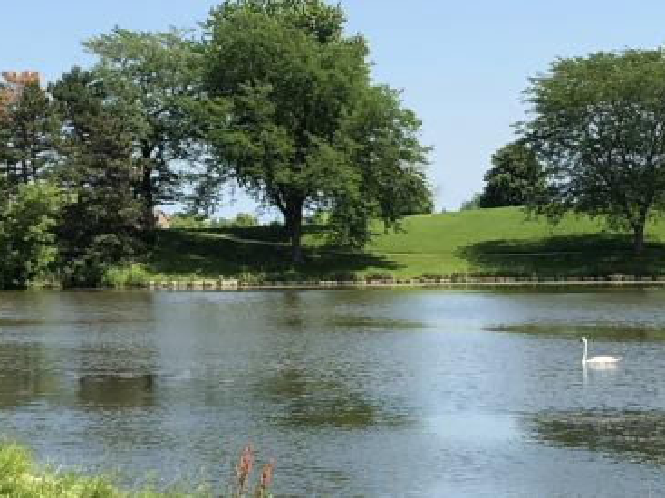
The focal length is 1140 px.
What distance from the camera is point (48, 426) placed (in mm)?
21327

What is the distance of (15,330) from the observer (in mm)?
42167

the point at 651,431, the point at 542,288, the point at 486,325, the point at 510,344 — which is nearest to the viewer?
the point at 651,431

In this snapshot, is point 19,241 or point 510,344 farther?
point 19,241

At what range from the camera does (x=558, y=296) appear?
6190 centimetres

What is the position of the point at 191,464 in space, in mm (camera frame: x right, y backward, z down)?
(-2181, -17919, 3344)

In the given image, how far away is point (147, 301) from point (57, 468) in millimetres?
44524

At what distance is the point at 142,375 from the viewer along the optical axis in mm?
29098

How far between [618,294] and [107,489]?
52.5 metres

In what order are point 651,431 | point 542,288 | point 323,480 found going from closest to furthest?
point 323,480
point 651,431
point 542,288

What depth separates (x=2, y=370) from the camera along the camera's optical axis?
2970 centimetres

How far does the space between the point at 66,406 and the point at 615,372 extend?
13.6 metres

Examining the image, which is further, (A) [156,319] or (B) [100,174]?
(B) [100,174]

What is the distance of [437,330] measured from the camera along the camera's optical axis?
41.6m

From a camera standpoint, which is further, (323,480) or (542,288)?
(542,288)

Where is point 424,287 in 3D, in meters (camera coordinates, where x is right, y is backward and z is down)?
(6.10, -75.07, 2.51)

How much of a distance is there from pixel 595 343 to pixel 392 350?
671 centimetres

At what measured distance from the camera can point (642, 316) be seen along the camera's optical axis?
46908mm

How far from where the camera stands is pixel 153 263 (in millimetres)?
80414

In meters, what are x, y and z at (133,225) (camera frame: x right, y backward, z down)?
(-13.61, -79.50, -1.61)

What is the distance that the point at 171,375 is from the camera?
2912 centimetres

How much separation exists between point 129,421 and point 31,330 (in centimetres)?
2139

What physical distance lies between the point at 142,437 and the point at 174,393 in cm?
549
